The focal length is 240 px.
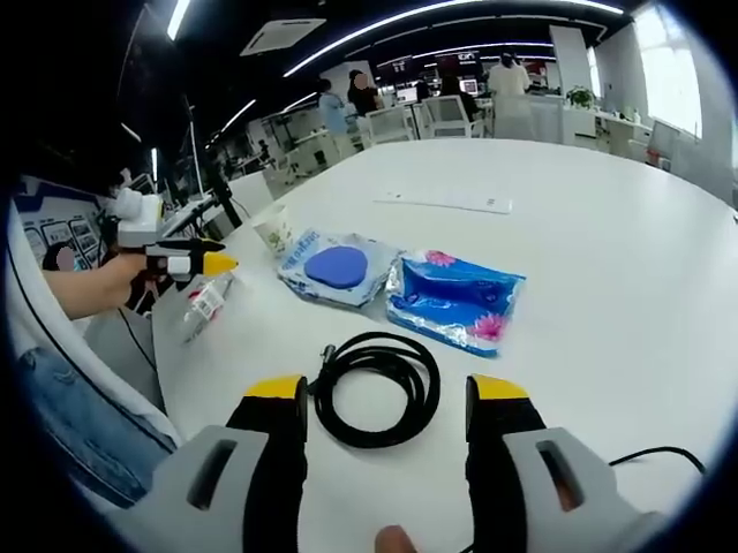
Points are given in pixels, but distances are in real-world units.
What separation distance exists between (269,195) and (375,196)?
1888 millimetres

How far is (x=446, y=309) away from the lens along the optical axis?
0.239m

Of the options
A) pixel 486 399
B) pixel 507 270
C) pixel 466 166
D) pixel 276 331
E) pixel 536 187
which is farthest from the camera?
pixel 466 166

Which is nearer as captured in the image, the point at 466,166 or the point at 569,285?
the point at 569,285

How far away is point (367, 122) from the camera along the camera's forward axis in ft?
8.139

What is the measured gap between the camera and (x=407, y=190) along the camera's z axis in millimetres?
521

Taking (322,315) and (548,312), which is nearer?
(548,312)

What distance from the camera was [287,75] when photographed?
369.5 centimetres

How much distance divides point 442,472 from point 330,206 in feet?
1.844

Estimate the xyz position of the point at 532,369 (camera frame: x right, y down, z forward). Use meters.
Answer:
(0.132, 0.086, 0.168)

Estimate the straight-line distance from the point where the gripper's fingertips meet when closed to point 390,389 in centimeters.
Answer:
8.4

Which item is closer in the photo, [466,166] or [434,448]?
[434,448]

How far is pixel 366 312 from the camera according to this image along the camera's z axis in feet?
0.906

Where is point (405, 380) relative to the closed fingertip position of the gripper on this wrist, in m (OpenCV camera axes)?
(0.010, 0.041, 0.068)

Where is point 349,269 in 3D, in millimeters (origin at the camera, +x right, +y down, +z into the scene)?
(-41, -1, 327)

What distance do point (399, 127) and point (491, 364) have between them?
303.8 centimetres

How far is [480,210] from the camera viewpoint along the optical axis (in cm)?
38.2

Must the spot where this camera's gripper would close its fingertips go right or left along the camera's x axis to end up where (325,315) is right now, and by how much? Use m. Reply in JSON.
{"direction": "left", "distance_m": 0.079}

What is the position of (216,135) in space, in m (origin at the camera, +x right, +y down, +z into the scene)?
(-3.552, -2.913, 3.744)

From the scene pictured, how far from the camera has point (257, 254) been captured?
1.602 ft

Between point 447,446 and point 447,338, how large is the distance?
4.02 inches

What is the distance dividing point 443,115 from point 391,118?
0.658 meters

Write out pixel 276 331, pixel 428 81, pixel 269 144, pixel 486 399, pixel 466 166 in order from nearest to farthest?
pixel 486 399 → pixel 276 331 → pixel 466 166 → pixel 428 81 → pixel 269 144

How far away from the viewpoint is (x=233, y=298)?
1.235 feet

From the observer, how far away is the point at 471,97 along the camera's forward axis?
2.009m

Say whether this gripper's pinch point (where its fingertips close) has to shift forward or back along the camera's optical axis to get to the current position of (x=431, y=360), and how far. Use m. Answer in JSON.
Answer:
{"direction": "forward", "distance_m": 0.059}

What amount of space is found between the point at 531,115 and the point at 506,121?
17.6 cm
